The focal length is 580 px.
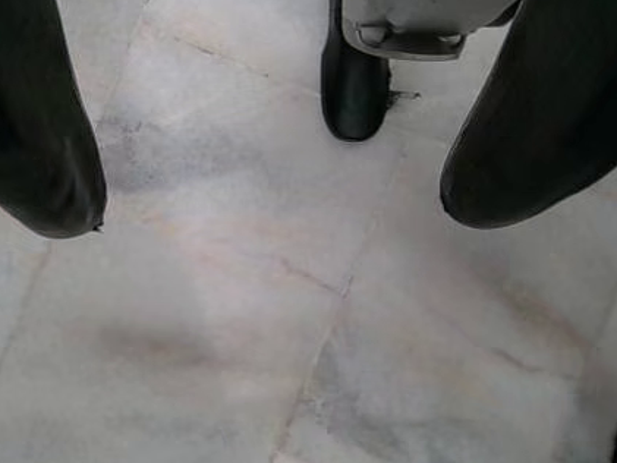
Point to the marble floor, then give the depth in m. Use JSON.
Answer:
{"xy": [167, 346], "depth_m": 0.633}

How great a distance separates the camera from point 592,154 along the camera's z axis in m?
0.076

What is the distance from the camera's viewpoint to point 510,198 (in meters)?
0.092

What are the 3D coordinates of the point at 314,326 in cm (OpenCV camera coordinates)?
(0.6, 10.2, 63.6)

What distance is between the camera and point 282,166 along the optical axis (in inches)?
24.96

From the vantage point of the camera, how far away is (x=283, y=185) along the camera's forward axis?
634 millimetres

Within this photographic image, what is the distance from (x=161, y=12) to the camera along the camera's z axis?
0.617m

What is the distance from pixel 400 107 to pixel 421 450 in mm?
372

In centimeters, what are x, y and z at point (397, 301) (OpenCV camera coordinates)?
(9.5, 7.5, 63.9)

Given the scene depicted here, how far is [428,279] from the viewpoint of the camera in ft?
2.097

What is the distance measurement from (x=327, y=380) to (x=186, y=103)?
33.7 centimetres

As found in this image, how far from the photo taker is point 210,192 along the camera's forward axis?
633mm

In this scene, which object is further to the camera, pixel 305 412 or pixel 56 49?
pixel 305 412

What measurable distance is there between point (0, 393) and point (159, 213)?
27.3 centimetres

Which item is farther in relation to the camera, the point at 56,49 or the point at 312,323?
the point at 312,323

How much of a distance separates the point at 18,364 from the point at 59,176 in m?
0.646

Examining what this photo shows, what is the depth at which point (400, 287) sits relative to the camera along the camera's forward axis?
63.8 cm
